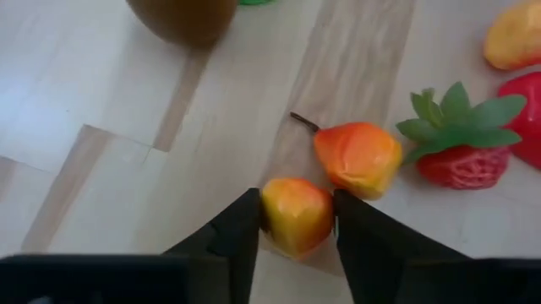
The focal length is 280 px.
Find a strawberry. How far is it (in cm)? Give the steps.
Pixel: (461, 153)
Opposite edges: (446, 186), (467, 95)
Apparent size = sqrt((467 - 446)**2 + (186 - 95)**2) = 93 px
Physical size ~ 3.5 cm
Distance = focal length * physical size / apparent size = 280 * 3.5 / 93 = 10.5 cm
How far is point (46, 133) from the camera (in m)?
0.127
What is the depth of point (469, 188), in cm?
10.3
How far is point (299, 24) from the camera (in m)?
0.140
